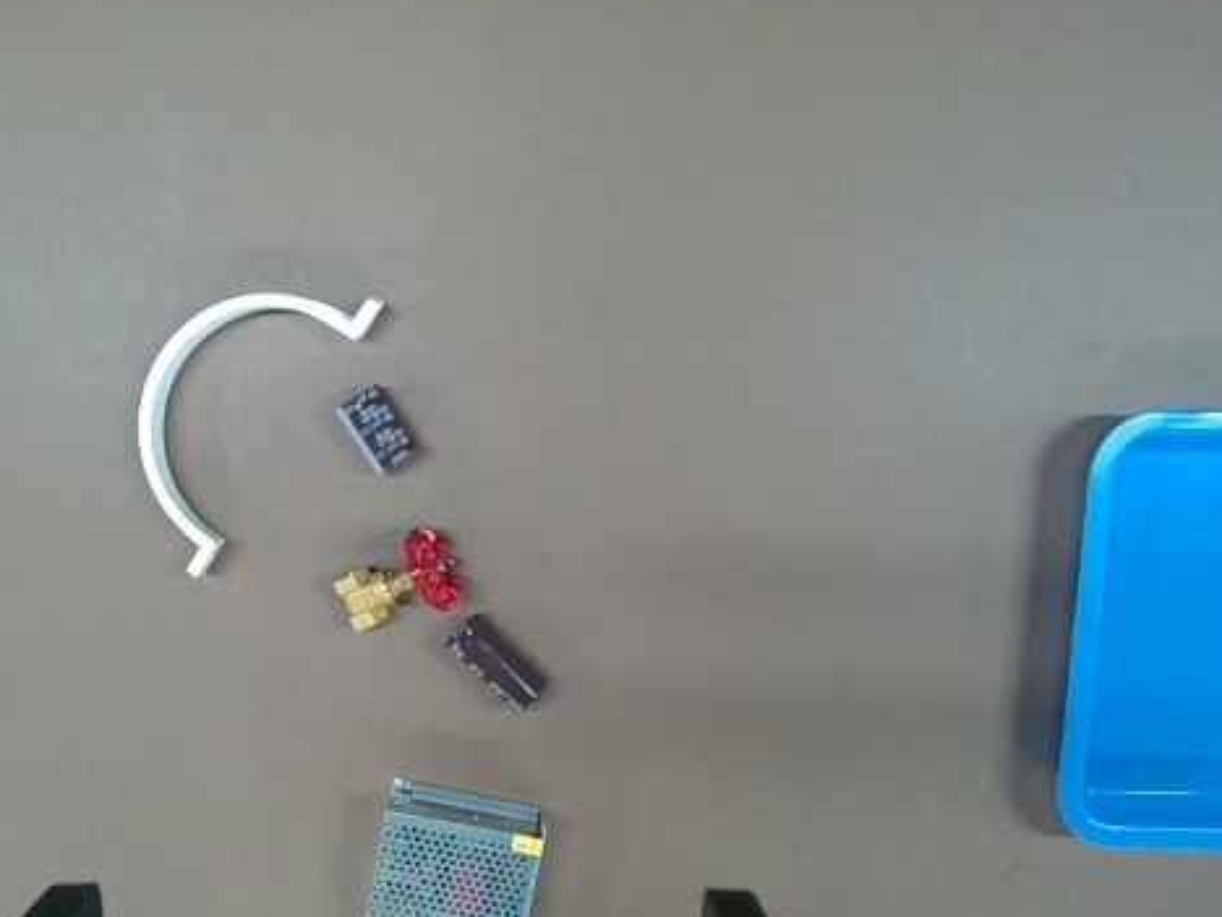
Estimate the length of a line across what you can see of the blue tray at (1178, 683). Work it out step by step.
Physical size ~ 26.1 cm
Edge pixels: (1174, 414), (1174, 847)
Apparent size = 847 - 414 = 433 px
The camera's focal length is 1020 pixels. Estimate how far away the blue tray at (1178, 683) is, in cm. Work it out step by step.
Distance = focal length * physical size / apparent size = 1020 * 26.1 / 433 = 61.5 cm
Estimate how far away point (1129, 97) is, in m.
0.581
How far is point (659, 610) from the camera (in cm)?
63.2
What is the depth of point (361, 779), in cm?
65.5
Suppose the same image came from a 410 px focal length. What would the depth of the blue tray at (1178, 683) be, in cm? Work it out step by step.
Distance = focal length * physical size / apparent size = 410 * 26.1 / 433 = 24.7 cm
